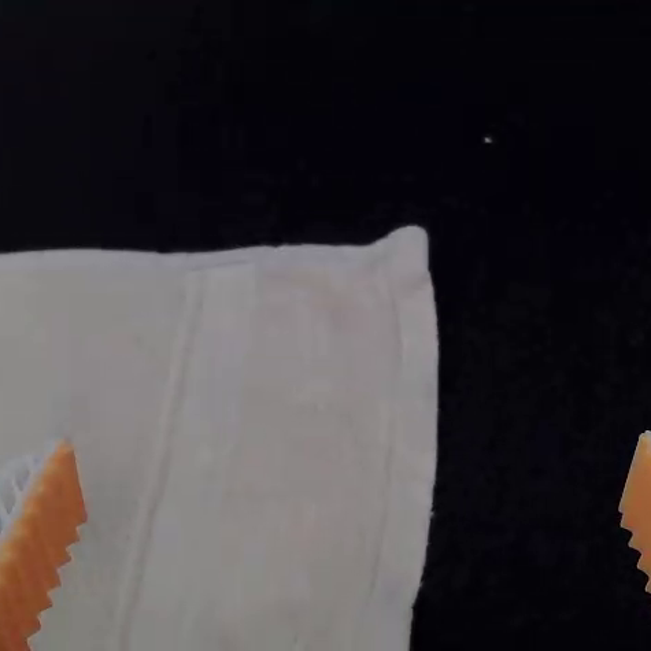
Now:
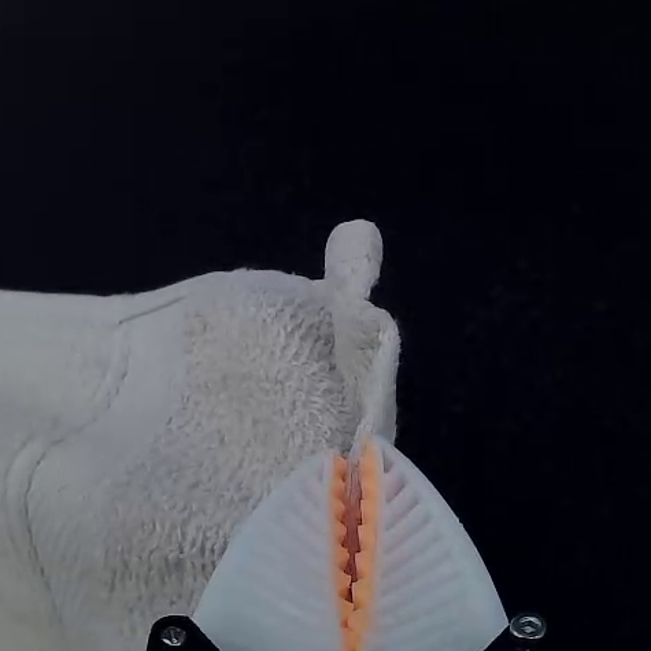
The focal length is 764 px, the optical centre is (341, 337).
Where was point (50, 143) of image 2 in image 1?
out of view
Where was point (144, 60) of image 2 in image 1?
[10, 84]
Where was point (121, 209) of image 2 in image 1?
[5, 213]
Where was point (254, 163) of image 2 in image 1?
[121, 158]
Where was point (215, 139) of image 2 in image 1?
[84, 142]
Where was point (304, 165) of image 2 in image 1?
[166, 153]
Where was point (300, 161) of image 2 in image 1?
[162, 150]
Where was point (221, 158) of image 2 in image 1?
[90, 158]
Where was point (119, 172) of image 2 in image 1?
out of view
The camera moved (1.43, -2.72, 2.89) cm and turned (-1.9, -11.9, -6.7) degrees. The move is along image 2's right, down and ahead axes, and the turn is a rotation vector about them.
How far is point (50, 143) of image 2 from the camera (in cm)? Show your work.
Match in image 1: out of view, so can't triangulate
Estimated depth ≈ 35.4 cm
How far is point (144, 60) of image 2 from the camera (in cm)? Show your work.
Match in image 1: (10, 84)
Lens distortion: too large to triangulate
Estimated depth ≈ 36.5 cm
